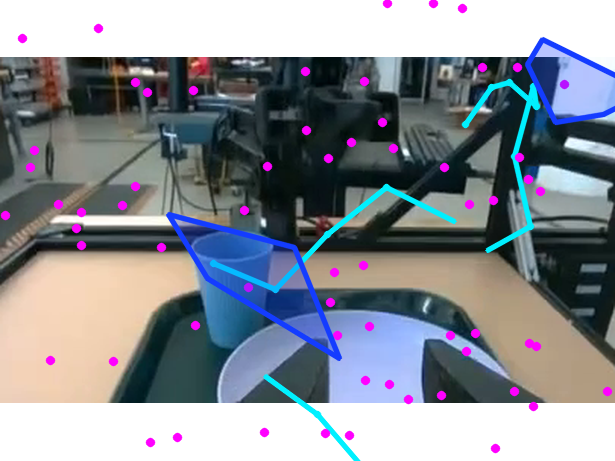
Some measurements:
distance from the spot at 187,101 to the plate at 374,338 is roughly thirty-five inches
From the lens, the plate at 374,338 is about twenty-two inches away.
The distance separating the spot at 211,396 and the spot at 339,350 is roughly six inches.
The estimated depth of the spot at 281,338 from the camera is twenty-one inches.
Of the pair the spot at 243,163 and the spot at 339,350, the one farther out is the spot at 243,163.
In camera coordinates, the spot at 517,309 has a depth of twenty-seven inches.
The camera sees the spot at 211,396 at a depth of nineteen inches.
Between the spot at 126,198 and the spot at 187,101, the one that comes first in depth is the spot at 187,101.
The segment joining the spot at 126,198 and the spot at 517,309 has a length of one hundred forty-one inches.
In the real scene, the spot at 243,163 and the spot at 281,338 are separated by thirteen inches, point to point.
